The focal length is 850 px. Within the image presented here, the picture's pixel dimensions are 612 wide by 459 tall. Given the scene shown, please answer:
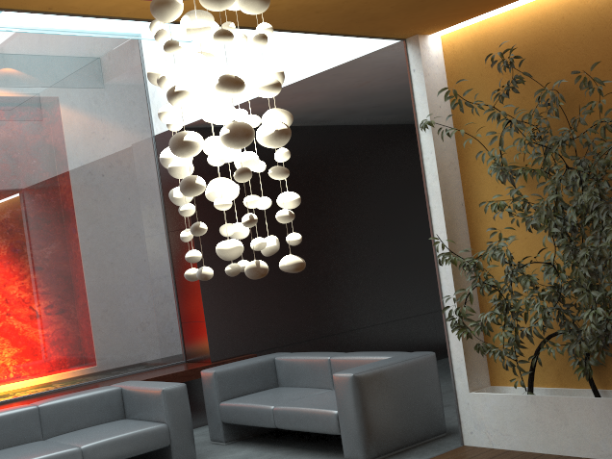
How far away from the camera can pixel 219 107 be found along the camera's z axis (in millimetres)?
4144

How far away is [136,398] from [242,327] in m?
2.04

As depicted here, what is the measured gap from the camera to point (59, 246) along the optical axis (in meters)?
8.11

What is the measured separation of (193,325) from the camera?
8.71 meters

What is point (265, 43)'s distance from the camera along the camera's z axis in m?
3.79

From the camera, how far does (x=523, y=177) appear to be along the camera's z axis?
5.58 meters

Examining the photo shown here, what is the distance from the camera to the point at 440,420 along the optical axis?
6586 mm

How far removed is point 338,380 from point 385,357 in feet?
2.35

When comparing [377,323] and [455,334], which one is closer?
[455,334]

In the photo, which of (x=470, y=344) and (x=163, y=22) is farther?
(x=470, y=344)

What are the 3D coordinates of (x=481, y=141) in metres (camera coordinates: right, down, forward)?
(1.25, -0.62, 6.20)

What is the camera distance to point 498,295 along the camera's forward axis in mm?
5835

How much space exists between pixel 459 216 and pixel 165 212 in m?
3.69

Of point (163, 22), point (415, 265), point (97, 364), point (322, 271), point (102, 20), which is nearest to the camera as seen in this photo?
point (163, 22)

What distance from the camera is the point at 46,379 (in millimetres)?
7870

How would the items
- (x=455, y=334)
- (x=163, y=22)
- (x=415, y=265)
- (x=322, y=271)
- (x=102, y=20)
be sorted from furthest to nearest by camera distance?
(x=415, y=265)
(x=322, y=271)
(x=102, y=20)
(x=455, y=334)
(x=163, y=22)

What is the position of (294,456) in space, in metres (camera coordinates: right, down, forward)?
(-0.09, 1.77, 6.60)

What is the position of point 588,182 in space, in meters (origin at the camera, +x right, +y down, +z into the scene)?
(1.69, -0.28, 5.23)

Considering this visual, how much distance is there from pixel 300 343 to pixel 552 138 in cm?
457

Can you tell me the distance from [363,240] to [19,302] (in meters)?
4.12

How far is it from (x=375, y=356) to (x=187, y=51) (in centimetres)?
360

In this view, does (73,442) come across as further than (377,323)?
No

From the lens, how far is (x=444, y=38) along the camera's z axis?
6.37m
